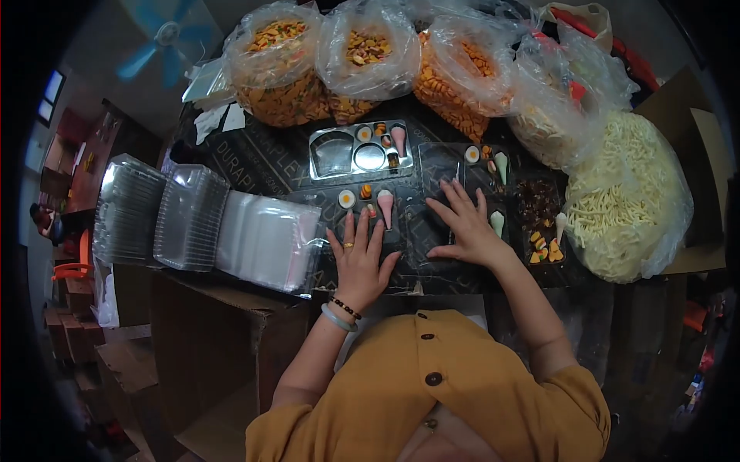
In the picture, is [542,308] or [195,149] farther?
[195,149]

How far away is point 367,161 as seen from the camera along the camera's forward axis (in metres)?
0.433

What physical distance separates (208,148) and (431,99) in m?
0.548

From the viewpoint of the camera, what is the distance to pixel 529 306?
0.313 m

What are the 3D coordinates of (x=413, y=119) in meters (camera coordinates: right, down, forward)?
(0.067, -0.238, 0.466)

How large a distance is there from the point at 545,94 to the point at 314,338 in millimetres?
557

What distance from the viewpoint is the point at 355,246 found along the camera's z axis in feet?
1.241

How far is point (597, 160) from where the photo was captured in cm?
34.2

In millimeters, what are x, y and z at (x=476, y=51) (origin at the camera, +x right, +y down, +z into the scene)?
(224, -426, 410)

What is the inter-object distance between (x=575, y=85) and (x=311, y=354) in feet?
2.388

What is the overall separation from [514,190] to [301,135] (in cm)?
46.3

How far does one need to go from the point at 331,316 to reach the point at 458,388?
220 millimetres

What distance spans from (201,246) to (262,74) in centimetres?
34.3

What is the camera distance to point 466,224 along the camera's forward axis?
36.1 cm

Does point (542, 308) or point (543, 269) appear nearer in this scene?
point (542, 308)

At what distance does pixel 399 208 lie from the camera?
0.428 m

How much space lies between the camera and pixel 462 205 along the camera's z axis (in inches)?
14.98

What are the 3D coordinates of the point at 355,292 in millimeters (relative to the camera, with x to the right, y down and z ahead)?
(-41, 96, 360)

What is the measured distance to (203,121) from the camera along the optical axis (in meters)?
0.473

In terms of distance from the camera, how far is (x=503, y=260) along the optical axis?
1.092 feet
